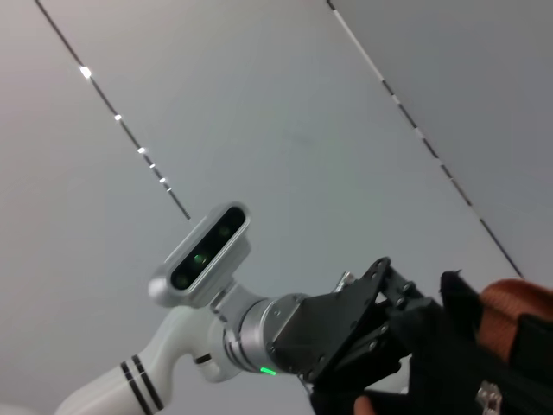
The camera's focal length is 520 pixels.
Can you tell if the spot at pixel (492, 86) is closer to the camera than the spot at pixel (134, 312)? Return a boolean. True
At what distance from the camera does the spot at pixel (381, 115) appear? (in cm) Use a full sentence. The spot at pixel (381, 115) is at a depth of 90.2 cm.
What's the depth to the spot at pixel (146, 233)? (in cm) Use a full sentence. The range from the camera to the spot at pixel (146, 233) is 84.3 cm.
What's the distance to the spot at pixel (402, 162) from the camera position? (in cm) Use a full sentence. From the lens, the spot at pixel (402, 162) is about 89.8 cm away.
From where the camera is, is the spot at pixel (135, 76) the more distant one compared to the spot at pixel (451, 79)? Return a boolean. True
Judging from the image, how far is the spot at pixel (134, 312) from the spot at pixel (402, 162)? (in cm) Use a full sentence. The spot at pixel (402, 162) lies at a distance from the spot at pixel (134, 312) of about 50.6 cm.
